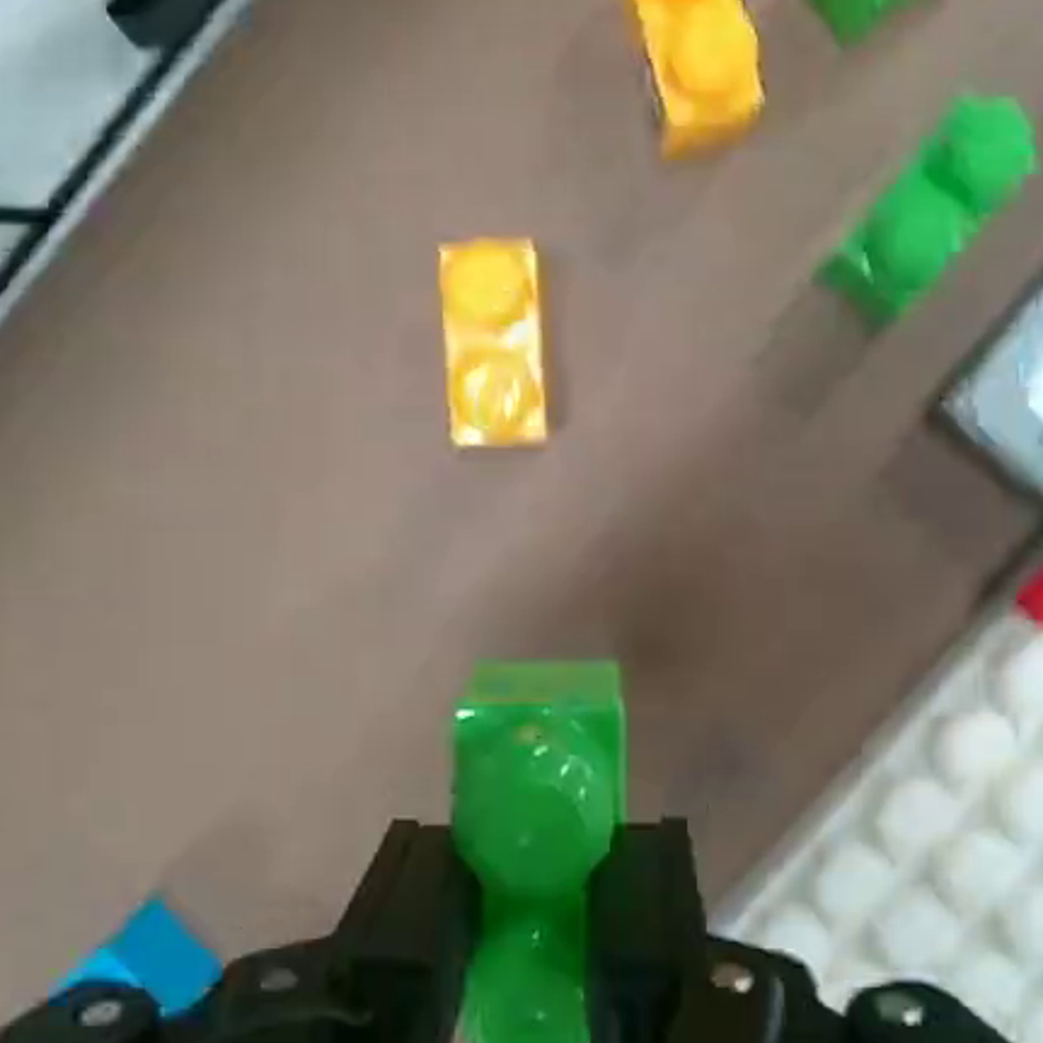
**Without touching the camera, which way should the green block at (974, 163) be moved sideways so that it's centred horizontally in the frame?**
left

**Which side of the image would the blue block at (151, 954) move toward on its way to the green block at (974, 163), the left or the right?**
right

**Is the green block at (974, 163) too big across to fit between gripper fingers set to 5cm? Reply YES or NO.**
NO

